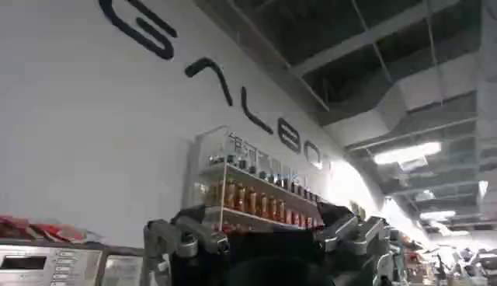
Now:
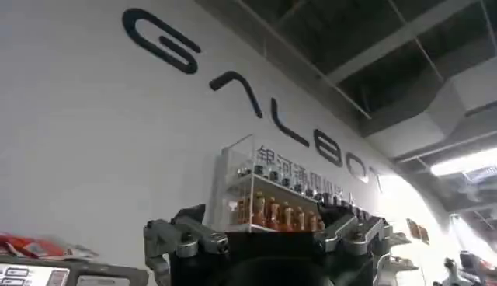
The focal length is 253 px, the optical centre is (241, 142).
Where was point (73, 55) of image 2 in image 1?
out of view
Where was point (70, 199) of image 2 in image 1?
out of view
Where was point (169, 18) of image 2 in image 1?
out of view
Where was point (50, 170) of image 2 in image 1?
out of view
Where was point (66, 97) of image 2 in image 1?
out of view
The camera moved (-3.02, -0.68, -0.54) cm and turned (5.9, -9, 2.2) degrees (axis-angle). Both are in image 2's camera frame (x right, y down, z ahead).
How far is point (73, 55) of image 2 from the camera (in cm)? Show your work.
Same point in image 1: out of view, so can't triangulate
Estimated depth ≈ 65.2 cm
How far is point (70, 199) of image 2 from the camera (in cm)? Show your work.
Same point in image 1: out of view, so can't triangulate
Estimated depth ≈ 49.8 cm
